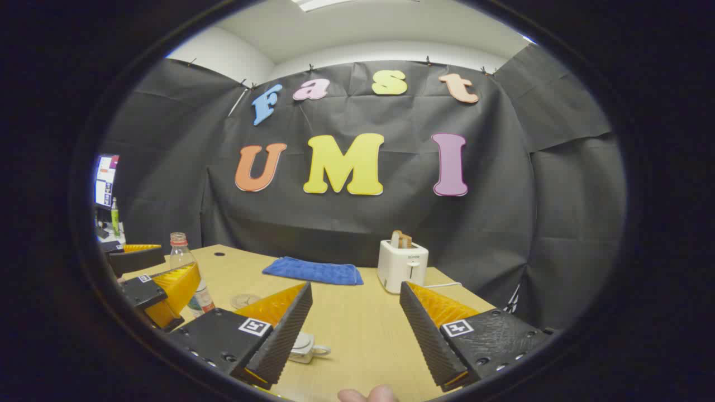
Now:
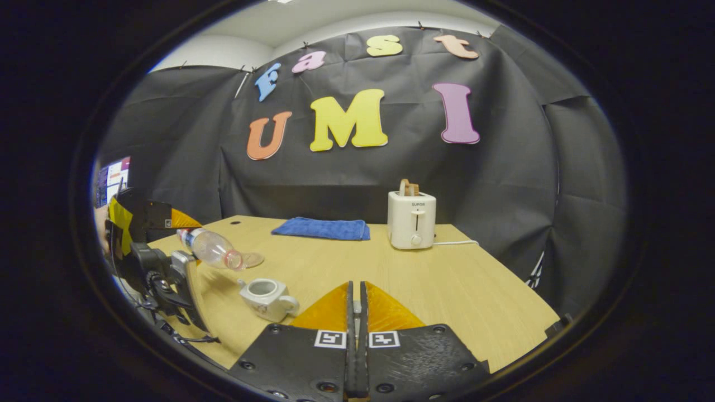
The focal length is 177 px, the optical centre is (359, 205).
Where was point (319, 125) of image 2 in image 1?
[315, 165]
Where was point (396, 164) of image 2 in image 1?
[389, 214]
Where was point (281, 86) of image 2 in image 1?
[279, 113]
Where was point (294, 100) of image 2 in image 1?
[291, 131]
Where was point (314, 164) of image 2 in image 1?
[306, 205]
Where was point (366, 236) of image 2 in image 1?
[360, 281]
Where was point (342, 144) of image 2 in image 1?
[337, 189]
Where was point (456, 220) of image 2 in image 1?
[438, 263]
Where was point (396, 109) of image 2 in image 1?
[393, 158]
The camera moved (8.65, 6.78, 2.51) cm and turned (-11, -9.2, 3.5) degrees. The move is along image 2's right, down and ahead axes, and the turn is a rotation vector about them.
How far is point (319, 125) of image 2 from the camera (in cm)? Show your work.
Match in image 1: (315, 165)
Lens distortion: too large to triangulate
Depth by eye ≈ 74.3 cm
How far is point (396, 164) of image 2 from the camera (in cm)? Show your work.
Match in image 1: (389, 214)
Lens distortion: too large to triangulate
Depth by eye ≈ 64.8 cm
